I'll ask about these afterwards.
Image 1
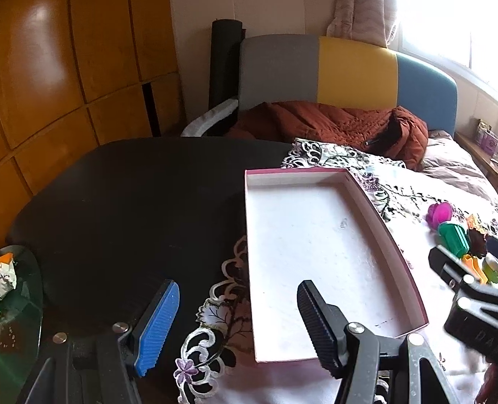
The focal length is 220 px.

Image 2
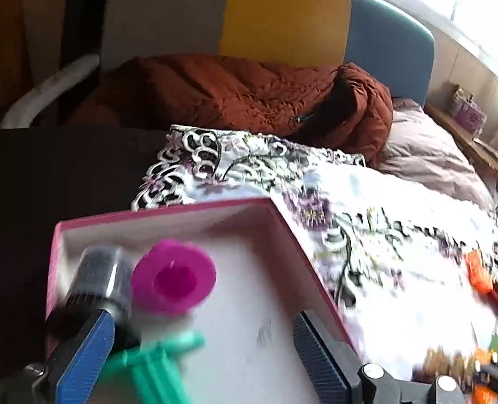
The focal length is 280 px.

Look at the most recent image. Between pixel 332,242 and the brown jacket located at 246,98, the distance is 44.4 centimetres.
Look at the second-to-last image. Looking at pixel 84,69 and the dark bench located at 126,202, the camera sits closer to the dark bench located at 126,202.
